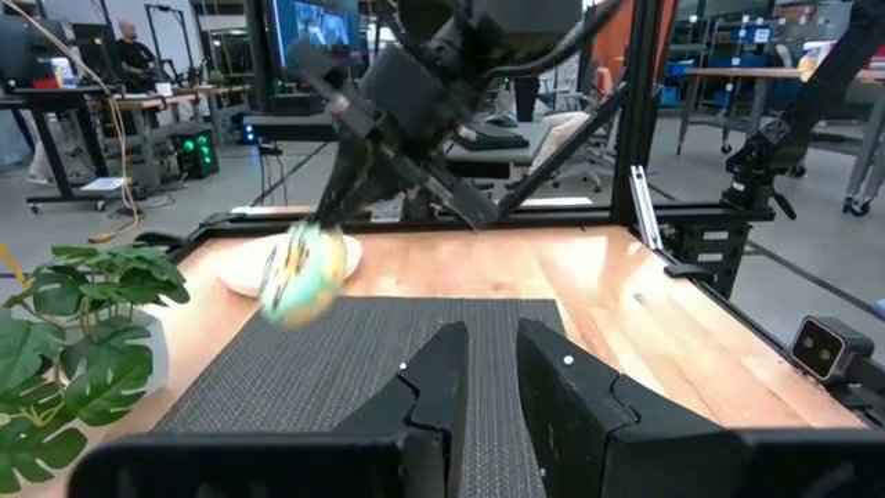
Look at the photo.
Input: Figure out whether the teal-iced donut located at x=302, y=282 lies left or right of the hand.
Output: left
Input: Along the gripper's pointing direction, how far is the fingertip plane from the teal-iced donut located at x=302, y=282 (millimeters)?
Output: 182 mm
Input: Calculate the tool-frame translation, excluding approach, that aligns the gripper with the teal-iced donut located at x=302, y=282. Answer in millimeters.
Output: 109 mm to the left, 67 mm down
